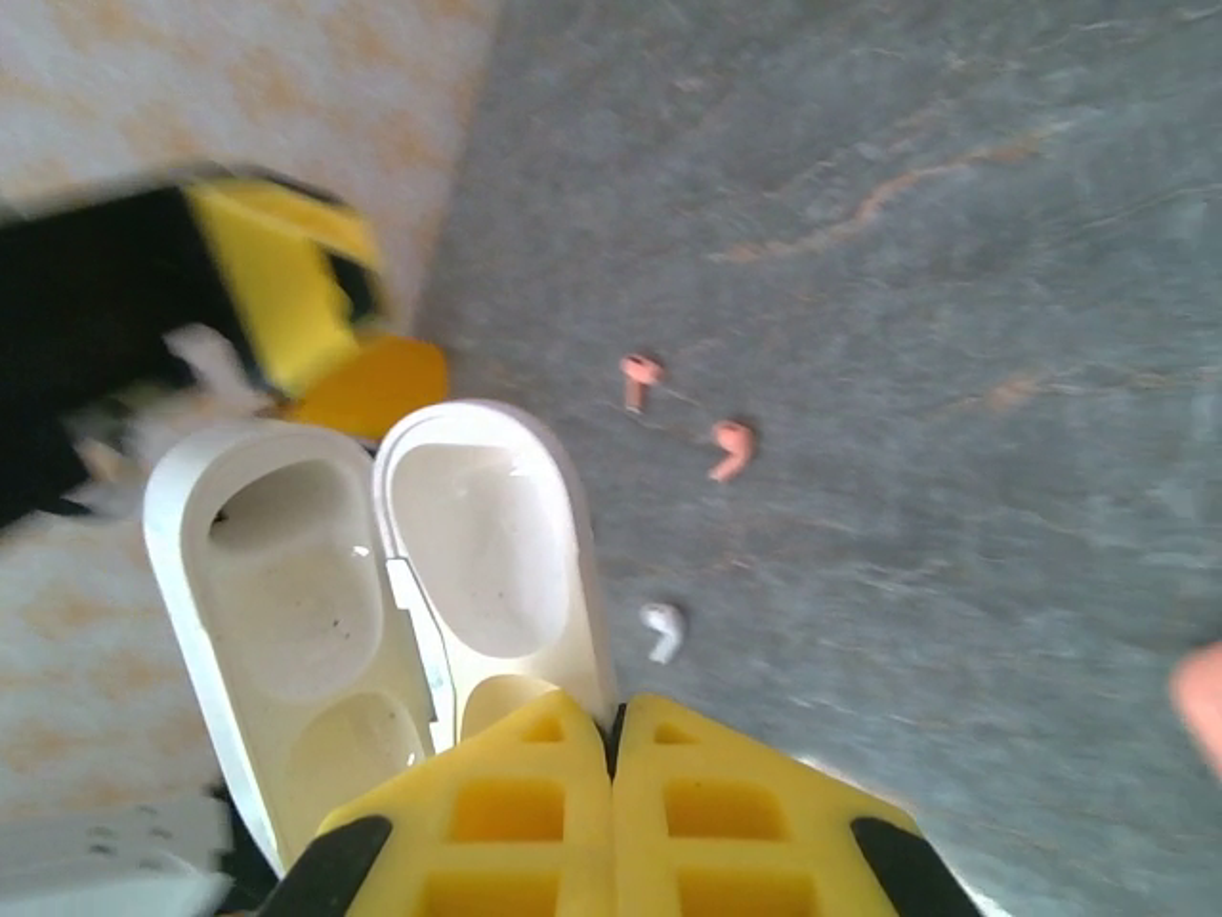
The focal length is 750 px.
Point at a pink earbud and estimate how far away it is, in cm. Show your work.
Position in the image: (736, 438)
Edge pixels: (729, 479), (734, 422)
Apparent size = sqrt((734 - 729)**2 + (479 - 422)**2) = 57 px
Actual size ~ 3.0 cm
Distance = focal length * actual size / apparent size = 750 * 3.0 / 57 = 39.5 cm
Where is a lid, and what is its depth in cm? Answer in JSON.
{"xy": [281, 583], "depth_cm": 9.9}
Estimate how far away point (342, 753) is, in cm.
10.4
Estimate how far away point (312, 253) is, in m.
0.179
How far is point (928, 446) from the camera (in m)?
0.309
